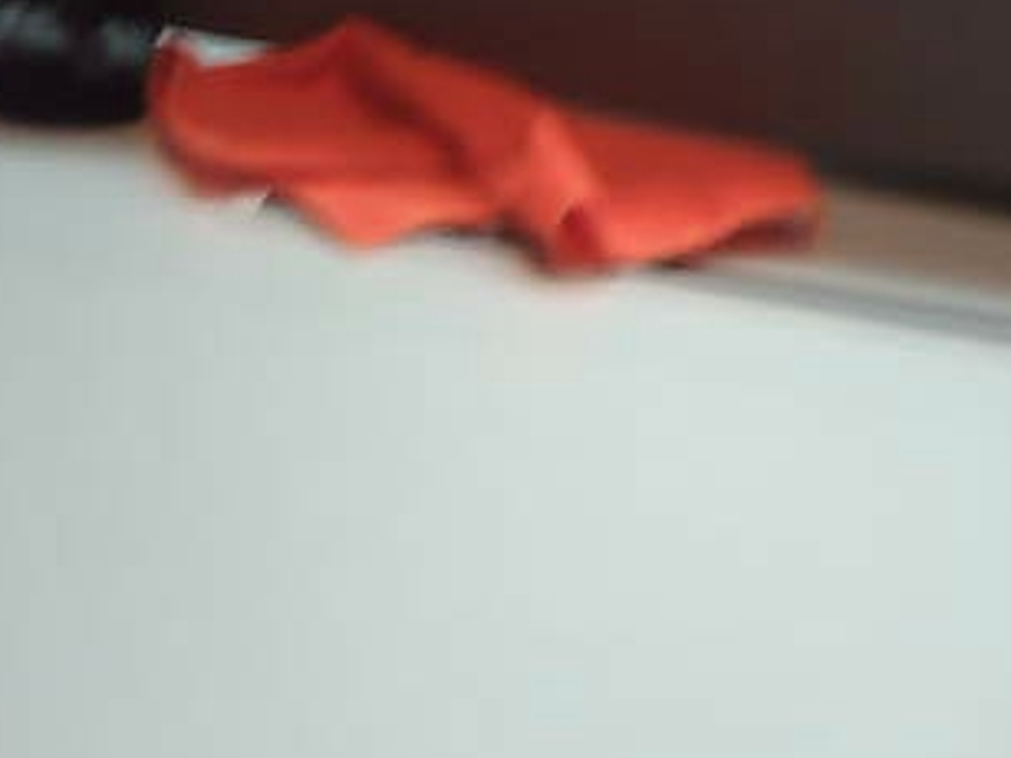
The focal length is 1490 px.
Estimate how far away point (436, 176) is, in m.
0.631
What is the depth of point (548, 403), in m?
0.502
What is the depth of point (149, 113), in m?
0.657
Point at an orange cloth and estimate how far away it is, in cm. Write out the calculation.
Position in the image: (383, 136)
Endpoints: (152, 66), (717, 244)
Apparent size = √((717 − 152)² + (244 − 66)²) = 592 px
Physical size ≈ 25.5 cm
Depth = focal length × physical size ÷ apparent size = 1490 × 25.5 ÷ 592 = 64.2 cm
